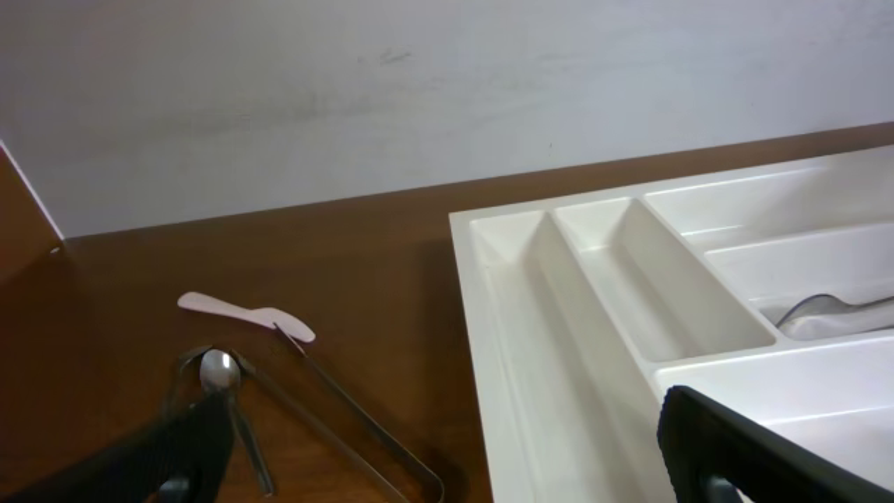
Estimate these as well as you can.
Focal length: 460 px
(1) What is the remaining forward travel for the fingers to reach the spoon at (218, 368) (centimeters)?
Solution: 19.8 cm.
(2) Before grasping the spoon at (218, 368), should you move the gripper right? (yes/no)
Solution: No.
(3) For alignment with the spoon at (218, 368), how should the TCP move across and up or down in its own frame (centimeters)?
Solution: Left by 17.5 cm / down by 15.8 cm.
